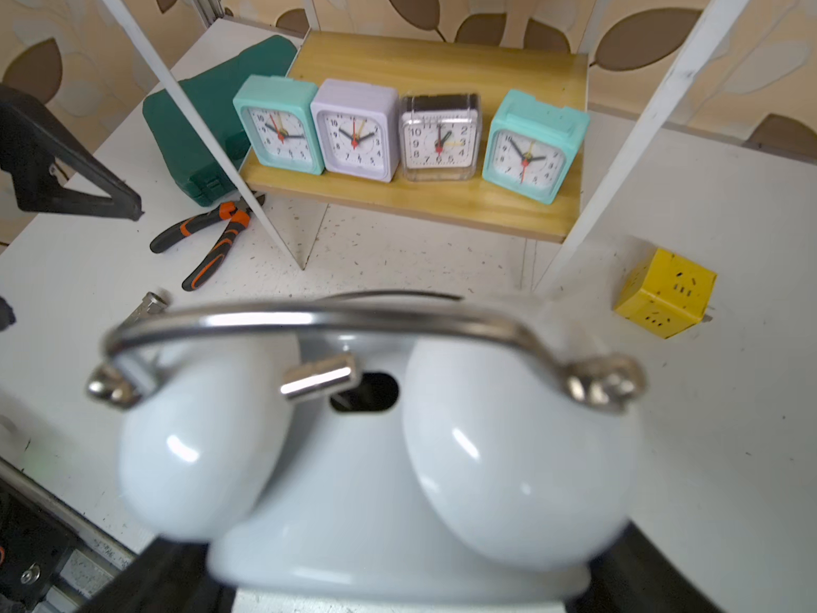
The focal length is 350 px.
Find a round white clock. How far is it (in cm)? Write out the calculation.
Pixel: (353, 108)
Edges: (315, 125), (396, 135)
Size in the image = sqrt((396 - 315)^2 + (135 - 125)^2) = 82 px
Physical size: about 6.1 cm
Depth = focal length * physical size / size in the image = 350 * 6.1 / 82 = 26.0 cm
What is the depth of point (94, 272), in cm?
47.8
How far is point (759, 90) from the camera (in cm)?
45.3
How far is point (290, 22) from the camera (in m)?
0.662
